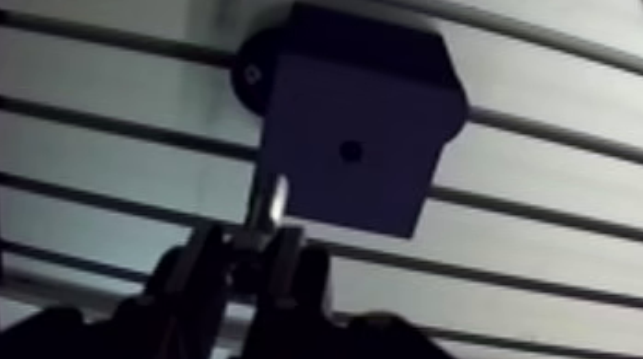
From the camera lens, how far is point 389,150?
0.29 m

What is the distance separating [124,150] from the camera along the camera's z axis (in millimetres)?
376

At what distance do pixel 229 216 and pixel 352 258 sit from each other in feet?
0.25

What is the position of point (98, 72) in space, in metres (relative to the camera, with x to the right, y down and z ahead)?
(-0.117, -0.055, 0.354)

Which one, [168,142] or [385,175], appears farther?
[168,142]

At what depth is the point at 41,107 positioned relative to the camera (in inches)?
14.61

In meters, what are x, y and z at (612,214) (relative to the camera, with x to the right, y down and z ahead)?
(0.168, 0.020, 0.386)

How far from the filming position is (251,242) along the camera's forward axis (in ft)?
0.57

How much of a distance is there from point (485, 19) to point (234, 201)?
16.6cm

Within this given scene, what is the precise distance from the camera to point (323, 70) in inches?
10.80

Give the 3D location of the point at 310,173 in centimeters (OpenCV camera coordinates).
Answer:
(-0.5, -0.2, 29.9)

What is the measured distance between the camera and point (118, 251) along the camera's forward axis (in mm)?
411

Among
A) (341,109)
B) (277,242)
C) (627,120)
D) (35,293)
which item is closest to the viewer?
(277,242)

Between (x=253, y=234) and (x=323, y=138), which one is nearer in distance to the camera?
(x=253, y=234)

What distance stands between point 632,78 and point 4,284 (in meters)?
0.39

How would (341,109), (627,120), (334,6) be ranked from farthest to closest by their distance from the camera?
(627,120)
(334,6)
(341,109)

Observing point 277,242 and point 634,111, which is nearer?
point 277,242

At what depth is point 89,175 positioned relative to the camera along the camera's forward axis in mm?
385

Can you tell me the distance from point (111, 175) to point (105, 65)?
66mm

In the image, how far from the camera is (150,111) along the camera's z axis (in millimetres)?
364

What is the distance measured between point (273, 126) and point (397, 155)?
2.07 inches

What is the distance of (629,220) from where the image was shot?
0.39 meters

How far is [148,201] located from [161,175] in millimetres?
19
